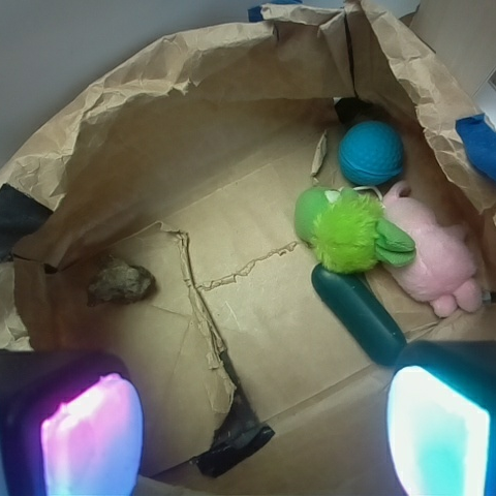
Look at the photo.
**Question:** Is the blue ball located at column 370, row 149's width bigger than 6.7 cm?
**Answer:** no

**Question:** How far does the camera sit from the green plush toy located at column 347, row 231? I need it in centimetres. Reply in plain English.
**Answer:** The green plush toy located at column 347, row 231 has a depth from the camera of 18.0 cm.

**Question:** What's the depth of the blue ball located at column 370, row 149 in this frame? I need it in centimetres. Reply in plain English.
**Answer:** The camera is separated from the blue ball located at column 370, row 149 by 20.4 cm.

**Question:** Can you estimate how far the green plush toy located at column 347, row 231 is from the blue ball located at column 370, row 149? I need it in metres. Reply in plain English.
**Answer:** distance from the blue ball located at column 370, row 149 to the green plush toy located at column 347, row 231 is roughly 0.061 m

